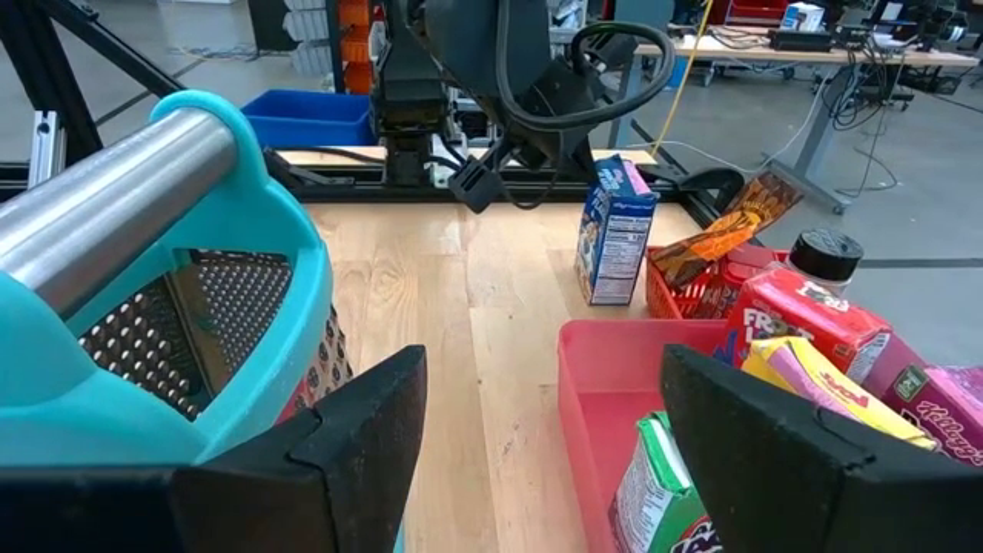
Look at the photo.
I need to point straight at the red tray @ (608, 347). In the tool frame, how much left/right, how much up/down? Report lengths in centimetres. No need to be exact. right 7, down 12
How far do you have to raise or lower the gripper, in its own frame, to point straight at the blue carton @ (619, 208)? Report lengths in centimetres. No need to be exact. down 3
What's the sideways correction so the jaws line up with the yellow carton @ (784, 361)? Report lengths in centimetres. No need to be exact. right 13
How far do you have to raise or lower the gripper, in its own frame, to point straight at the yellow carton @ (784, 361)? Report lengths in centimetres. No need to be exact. down 7
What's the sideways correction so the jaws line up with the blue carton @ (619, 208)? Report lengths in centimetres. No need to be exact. right 9
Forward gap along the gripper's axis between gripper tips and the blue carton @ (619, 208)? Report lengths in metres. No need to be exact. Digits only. 0.31
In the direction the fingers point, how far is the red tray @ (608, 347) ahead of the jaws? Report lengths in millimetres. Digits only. 226
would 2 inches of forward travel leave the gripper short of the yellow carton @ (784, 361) yes
